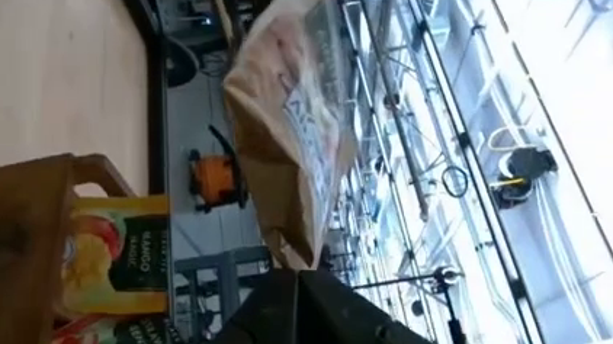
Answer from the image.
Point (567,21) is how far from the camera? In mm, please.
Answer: 2993 millimetres.
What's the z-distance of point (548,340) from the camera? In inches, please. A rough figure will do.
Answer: 129 inches.
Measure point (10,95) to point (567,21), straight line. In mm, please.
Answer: 3330 millimetres.
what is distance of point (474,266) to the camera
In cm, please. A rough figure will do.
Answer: 349 centimetres.
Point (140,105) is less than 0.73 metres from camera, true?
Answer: Yep.
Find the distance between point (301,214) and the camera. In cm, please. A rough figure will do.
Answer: 11 centimetres.
